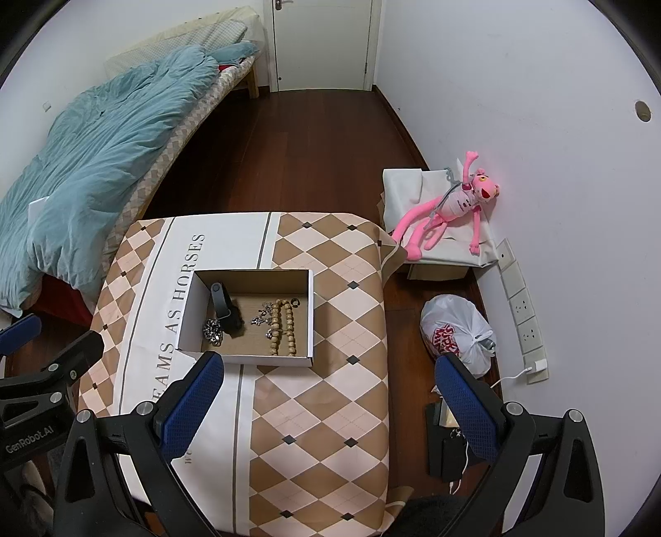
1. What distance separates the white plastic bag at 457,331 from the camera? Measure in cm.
65.3
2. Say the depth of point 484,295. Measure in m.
0.782
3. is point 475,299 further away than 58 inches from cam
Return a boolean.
False
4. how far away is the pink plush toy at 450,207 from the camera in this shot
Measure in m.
0.750
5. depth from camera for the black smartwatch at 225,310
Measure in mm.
330
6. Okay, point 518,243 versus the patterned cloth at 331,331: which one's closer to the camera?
patterned cloth at 331,331
